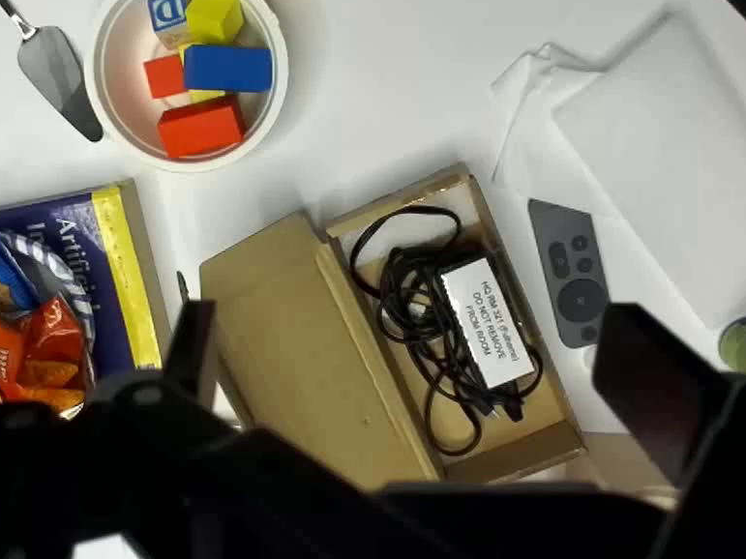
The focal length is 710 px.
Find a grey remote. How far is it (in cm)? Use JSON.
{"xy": [562, 226], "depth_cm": 59.3}
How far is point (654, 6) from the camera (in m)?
0.549
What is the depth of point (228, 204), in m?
0.618
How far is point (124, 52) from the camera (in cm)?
56.5
